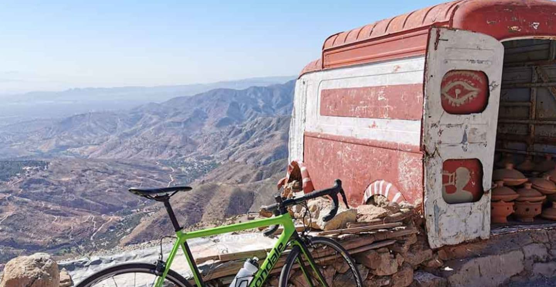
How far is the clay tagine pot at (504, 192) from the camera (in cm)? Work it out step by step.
Edge pixels: (491, 194), (518, 194)
Actual size: about 30.5 cm
Size in pixels = 518 - 491 = 27 px
Focal length: about 420 px
Depth = focal length * actual size / size in pixels = 420 * 30.5 / 27 = 474.4 cm
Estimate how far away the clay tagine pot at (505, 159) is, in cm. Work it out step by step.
Edge pixels: (496, 163), (513, 163)
Actual size: about 23.9 cm
Size in pixels = 513 - 496 = 17 px
Depth = focal length * actual size / size in pixels = 420 * 23.9 / 17 = 590.5 cm
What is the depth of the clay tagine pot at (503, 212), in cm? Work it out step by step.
Edge pixels: (490, 211), (514, 211)
Actual size: about 26.4 cm
Size in pixels = 514 - 490 = 24 px
Depth = focal length * actual size / size in pixels = 420 * 26.4 / 24 = 462.0 cm
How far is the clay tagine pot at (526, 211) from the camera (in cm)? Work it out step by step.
Edge pixels: (514, 211), (541, 211)
Actual size: about 31.8 cm
Size in pixels = 541 - 514 = 27 px
Depth = focal length * actual size / size in pixels = 420 * 31.8 / 27 = 494.7 cm
